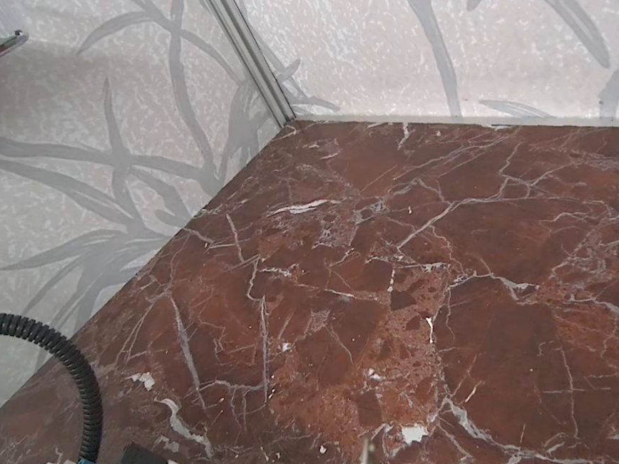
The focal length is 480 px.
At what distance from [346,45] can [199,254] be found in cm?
37.2

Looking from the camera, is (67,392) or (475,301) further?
(67,392)

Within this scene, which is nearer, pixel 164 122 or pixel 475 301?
pixel 475 301

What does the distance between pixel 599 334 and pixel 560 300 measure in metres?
0.04

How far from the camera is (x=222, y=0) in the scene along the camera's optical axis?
84.8 centimetres

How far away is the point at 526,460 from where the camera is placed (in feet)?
1.01

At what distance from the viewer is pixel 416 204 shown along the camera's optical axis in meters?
0.56

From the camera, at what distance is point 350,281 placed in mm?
520

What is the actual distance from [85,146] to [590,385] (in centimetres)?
74.4

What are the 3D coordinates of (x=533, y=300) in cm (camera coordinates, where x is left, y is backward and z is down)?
(-19.0, -39.1, 5.5)

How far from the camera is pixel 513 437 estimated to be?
0.33 meters

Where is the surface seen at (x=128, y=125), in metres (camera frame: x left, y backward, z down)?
(0.290, -0.815, -0.160)

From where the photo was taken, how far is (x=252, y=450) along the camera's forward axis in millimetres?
430

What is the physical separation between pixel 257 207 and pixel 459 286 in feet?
1.22

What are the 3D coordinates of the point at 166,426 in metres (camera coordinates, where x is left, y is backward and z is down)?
(0.143, -0.505, 0.186)

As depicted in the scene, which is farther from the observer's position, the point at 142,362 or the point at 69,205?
the point at 69,205

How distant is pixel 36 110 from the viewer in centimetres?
73.4

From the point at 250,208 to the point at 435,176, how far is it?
29.6 centimetres

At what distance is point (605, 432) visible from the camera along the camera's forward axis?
0.975ft

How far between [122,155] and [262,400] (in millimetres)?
511

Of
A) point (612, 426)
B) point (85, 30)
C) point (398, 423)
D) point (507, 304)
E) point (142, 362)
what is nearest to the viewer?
point (612, 426)

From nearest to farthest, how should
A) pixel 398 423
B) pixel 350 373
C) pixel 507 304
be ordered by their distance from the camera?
pixel 398 423 → pixel 507 304 → pixel 350 373

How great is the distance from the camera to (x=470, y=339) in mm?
395
